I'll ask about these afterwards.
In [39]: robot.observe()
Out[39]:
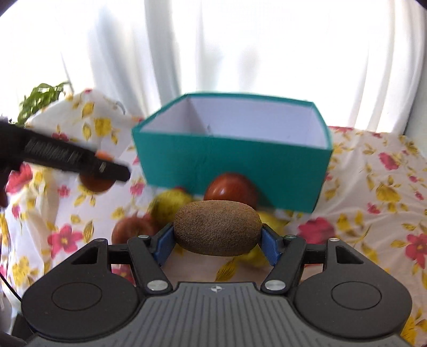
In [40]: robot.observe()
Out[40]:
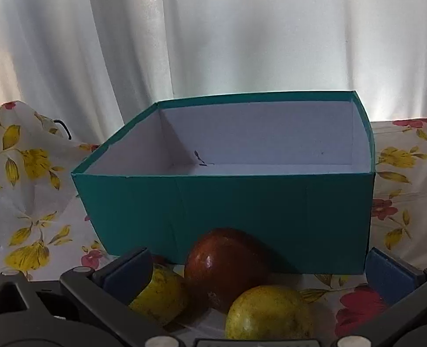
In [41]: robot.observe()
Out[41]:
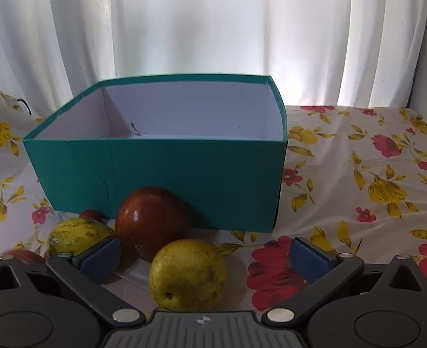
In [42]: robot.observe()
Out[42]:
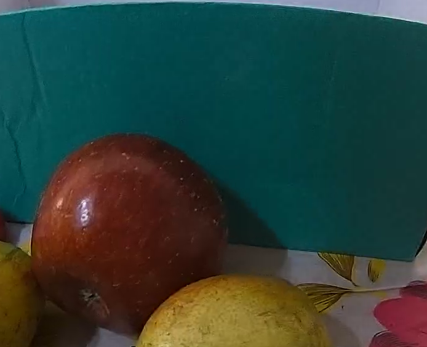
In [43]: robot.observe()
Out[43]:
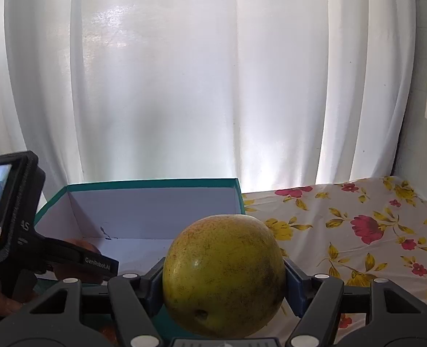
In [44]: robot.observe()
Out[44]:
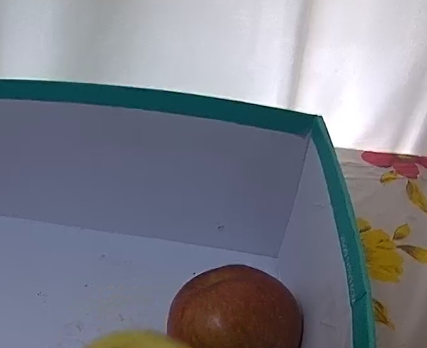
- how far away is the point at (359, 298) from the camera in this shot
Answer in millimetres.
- About 156 mm
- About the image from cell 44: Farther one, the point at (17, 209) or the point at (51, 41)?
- The point at (51, 41)
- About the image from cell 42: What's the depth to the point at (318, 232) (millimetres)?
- About 193 mm
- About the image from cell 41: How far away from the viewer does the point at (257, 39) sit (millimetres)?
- About 473 mm
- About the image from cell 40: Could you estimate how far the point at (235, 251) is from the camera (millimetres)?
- About 249 mm
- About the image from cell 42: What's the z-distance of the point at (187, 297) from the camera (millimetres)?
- About 108 mm
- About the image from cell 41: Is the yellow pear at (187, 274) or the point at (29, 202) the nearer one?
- The yellow pear at (187, 274)
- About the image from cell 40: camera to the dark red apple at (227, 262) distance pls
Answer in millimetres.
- About 245 mm
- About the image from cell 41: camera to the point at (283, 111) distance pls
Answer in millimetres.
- About 264 mm
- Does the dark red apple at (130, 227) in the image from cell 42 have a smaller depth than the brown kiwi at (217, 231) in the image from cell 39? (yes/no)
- No
